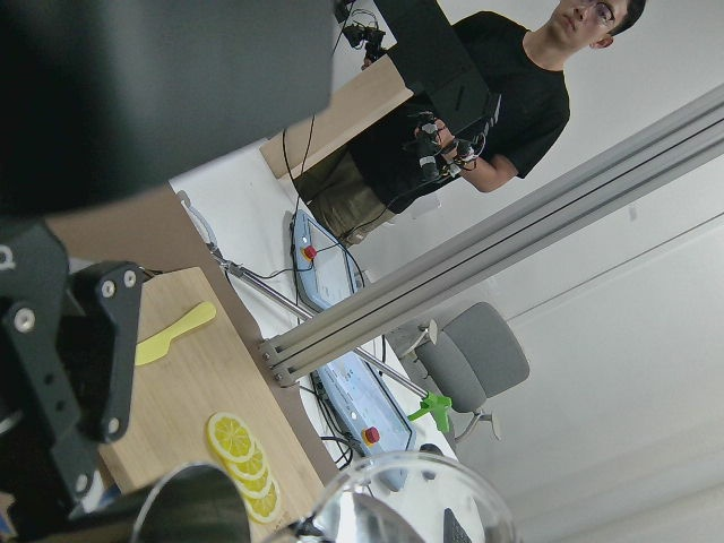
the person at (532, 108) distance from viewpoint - 151.6 centimeters
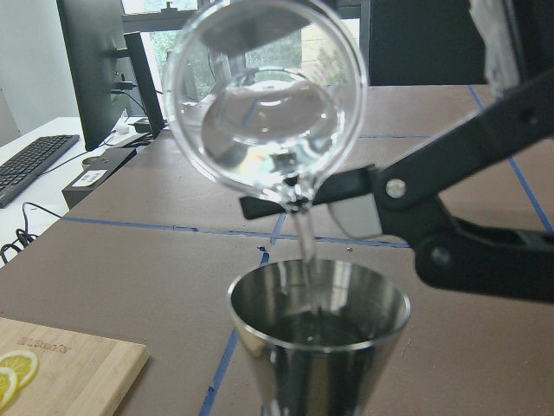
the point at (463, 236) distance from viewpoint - 9.9 centimeters
